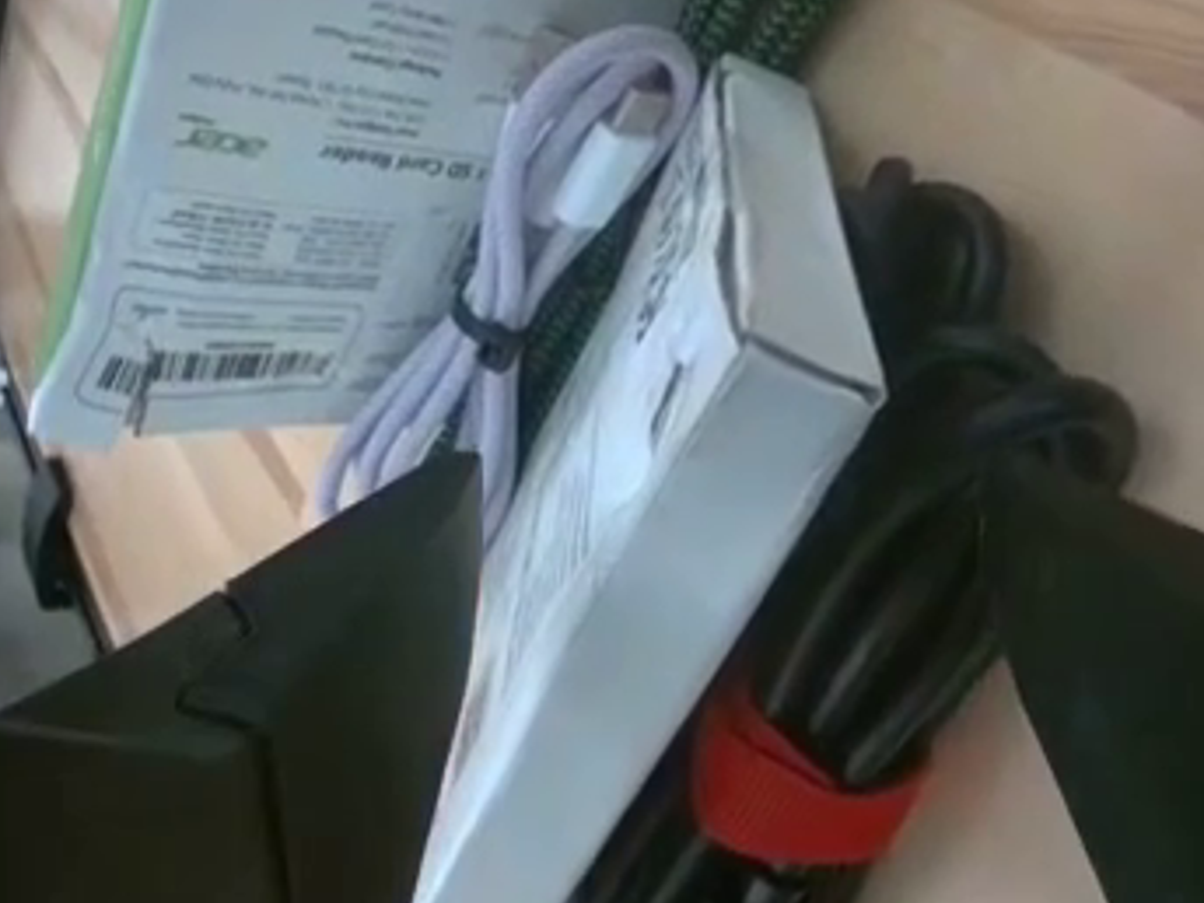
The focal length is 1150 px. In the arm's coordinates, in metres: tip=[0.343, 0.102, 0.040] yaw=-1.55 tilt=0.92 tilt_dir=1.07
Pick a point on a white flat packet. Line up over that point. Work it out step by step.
White flat packet: pixel (659, 484)
Where the gripper would land: (737, 492)
Offset right in the image ≈ 0.000 m
Offset up in the image ≈ 0.002 m
Image right, in the arm's axes = (cos(yaw), sin(yaw)) = (cos(-1.55), sin(-1.55)) = (0.021, -1.000)
Image up, in the arm's axes = (-sin(yaw), cos(yaw)) = (1.000, 0.021)
Move = offset right * image right + offset up * image up = 0.000 * (0.021, -1.000) + 0.002 * (1.000, 0.021) = (0.002, 0.000) m
Target = tip + move = (0.343, 0.102) + (0.002, 0.000) = (0.345, 0.102) m
Length of the move = sqrt(0.002^2 + 0.000^2) = 0.002 m
Lined up to begin with (within 0.02 m)? 0.002 < 0.02, so yes
